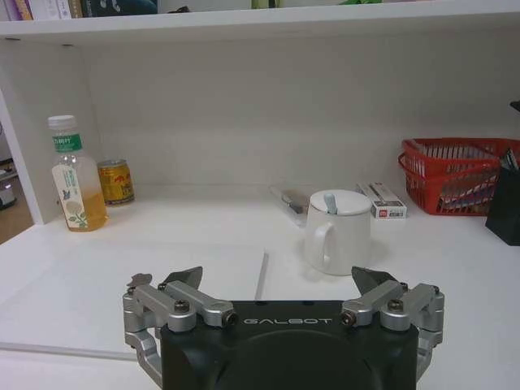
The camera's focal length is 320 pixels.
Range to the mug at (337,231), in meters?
Maybe 0.417m.

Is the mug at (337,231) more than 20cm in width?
No

